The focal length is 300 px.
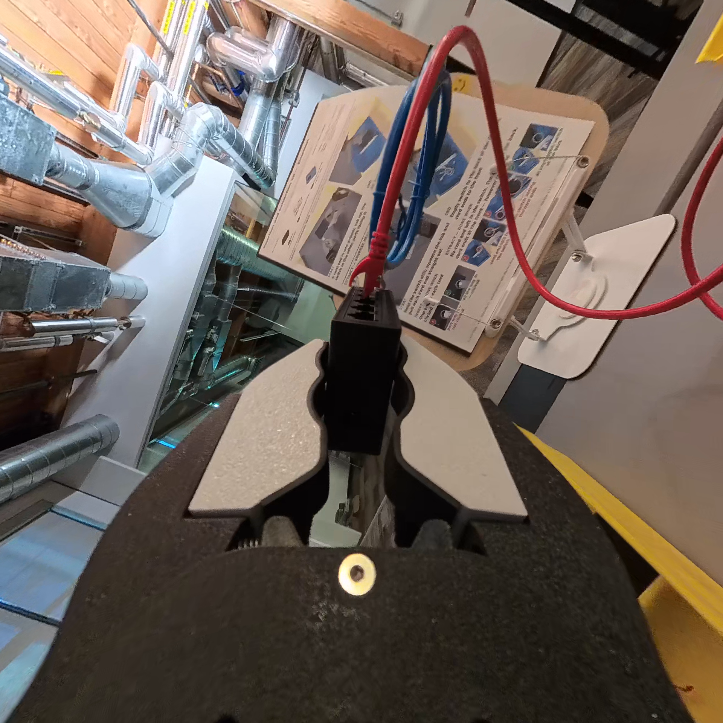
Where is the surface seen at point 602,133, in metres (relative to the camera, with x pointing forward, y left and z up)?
(0.335, -0.266, 0.251)

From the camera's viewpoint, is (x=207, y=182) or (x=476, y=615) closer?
(x=476, y=615)

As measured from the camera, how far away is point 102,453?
292.1 cm

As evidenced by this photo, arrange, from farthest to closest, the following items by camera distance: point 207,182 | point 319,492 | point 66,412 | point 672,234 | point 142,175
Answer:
point 66,412
point 207,182
point 142,175
point 672,234
point 319,492

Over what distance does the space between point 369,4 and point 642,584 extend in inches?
239.75

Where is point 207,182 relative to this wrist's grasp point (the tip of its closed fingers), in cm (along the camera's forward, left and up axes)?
(237.7, 127.7, 148.3)

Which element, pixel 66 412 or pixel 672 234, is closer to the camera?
pixel 672 234

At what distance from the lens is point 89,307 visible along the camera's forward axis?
214.8cm

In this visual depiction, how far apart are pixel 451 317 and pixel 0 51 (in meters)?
2.217

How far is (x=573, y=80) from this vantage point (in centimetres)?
302.4

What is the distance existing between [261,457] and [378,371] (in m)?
0.049

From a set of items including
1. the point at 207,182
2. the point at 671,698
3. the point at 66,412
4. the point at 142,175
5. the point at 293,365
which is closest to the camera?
the point at 671,698

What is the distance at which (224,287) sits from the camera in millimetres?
4268

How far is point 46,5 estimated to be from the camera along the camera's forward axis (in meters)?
1.839

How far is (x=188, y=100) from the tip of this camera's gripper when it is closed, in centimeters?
408.4

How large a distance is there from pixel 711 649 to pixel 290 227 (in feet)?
2.045

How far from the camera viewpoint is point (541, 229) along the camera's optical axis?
35.2 cm

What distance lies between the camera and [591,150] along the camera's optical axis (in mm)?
338

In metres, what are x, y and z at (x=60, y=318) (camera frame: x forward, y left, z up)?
(2.069, 2.057, 0.297)

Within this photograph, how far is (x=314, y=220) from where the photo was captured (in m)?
0.477

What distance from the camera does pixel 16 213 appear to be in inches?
83.40

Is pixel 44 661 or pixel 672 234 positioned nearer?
pixel 44 661

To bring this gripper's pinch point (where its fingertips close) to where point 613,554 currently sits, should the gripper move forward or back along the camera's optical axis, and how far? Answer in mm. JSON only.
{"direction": "back", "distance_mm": 87}

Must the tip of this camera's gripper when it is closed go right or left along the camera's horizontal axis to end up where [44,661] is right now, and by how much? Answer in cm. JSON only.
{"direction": "left", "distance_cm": 4.4}

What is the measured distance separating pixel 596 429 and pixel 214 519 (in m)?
0.403

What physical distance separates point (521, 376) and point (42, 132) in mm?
2441

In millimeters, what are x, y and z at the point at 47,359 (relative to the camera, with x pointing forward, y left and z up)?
(2785, 2882, 16)
